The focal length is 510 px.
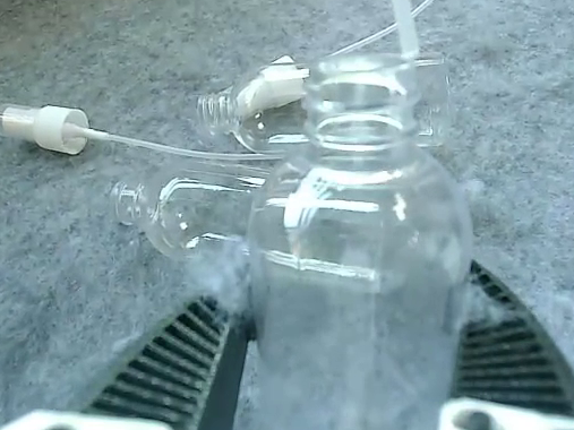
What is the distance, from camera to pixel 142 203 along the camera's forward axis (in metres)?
0.236

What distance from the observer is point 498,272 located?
0.198 metres

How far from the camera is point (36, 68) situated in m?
0.308

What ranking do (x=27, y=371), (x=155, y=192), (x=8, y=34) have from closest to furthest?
1. (x=27, y=371)
2. (x=155, y=192)
3. (x=8, y=34)

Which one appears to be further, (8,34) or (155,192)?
(8,34)

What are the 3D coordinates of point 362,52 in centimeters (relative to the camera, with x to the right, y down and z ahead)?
(4.3, -9.1, 28.6)

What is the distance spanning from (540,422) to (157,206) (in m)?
0.186

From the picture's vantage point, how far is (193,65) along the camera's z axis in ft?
0.965

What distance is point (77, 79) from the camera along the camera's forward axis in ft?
0.973

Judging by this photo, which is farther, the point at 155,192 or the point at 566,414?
the point at 155,192

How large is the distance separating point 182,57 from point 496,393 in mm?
264

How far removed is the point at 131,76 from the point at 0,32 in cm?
11.7

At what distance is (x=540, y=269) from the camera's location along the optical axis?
19.7 centimetres

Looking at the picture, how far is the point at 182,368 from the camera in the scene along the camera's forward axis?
0.322 ft

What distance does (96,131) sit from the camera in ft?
0.831

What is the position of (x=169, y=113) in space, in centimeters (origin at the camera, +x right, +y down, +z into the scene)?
(-6.3, -5.4, 27.1)

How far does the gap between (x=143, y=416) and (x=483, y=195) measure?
0.177 m

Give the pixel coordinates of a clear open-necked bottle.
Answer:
(358, 256)
